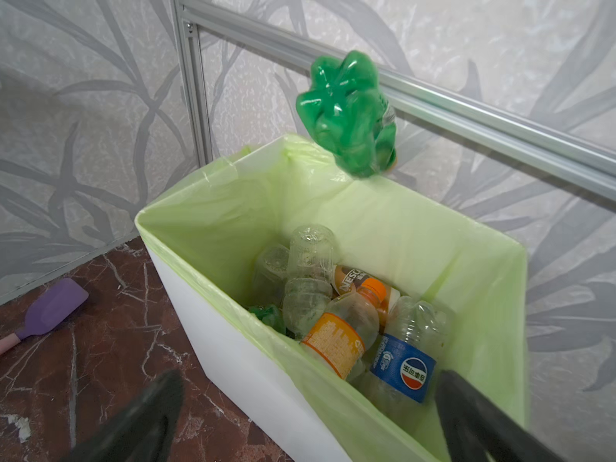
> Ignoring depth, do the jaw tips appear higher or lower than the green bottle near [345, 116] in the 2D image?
Lower
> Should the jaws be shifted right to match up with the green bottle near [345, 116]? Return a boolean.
True
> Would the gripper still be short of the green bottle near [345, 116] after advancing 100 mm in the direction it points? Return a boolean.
True
